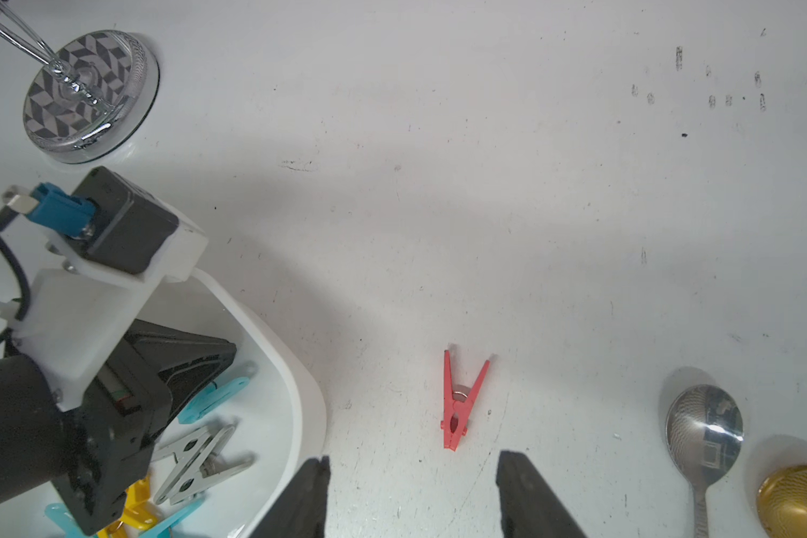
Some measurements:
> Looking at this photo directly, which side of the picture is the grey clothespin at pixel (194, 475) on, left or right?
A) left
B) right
A
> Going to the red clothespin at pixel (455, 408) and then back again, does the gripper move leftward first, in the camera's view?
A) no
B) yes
A
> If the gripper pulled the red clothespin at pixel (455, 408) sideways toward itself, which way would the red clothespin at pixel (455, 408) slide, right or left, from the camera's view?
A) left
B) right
A
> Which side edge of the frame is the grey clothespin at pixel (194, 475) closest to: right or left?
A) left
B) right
A
